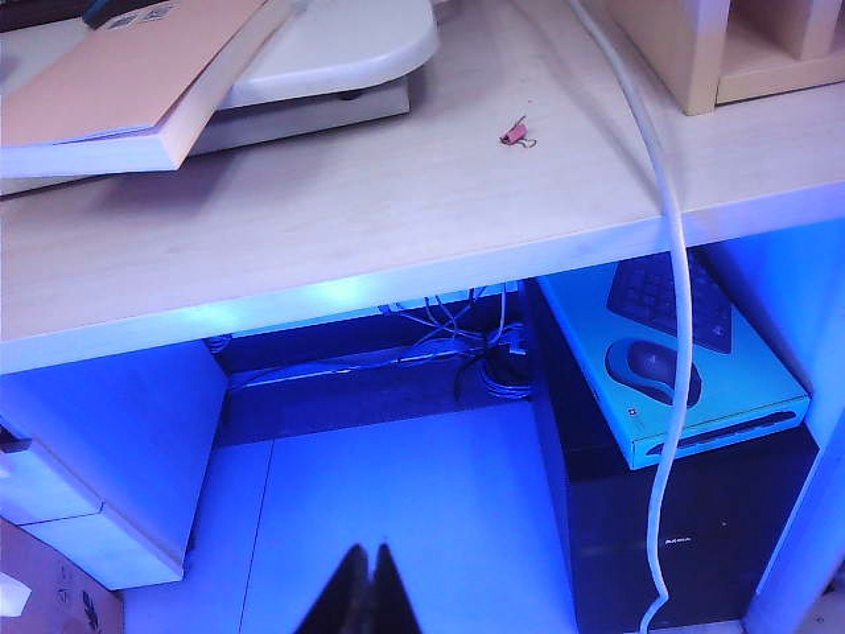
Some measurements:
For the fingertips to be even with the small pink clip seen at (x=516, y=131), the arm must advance 329 mm.
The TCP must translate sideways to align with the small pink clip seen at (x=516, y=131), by 58 mm right.
